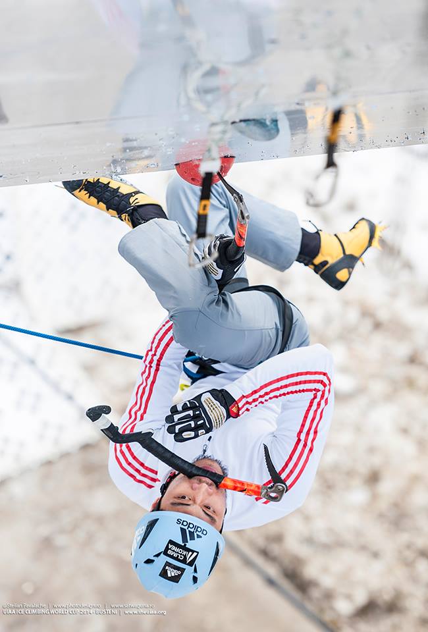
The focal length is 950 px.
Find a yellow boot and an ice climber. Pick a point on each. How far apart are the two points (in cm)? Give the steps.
Yellow boot: at (115, 199), depth: about 230.3 cm
Ice climber: at (218, 372), depth: about 245.7 cm
Difference across the image: about 49.7 cm
Depth difference = 245.7 - 230.3 = 15.4 cm
Straight-line distance = sqrt(difference across the image^2 + depth difference^2) = sqrt(49.7^2 + 15.4^2) = 52.0 cm
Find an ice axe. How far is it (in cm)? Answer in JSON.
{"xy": [187, 467], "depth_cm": 225.2}
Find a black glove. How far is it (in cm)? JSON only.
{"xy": [201, 415], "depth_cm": 224.1}
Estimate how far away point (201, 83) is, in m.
1.750
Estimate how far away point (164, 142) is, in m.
1.909
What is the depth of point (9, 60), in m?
1.737
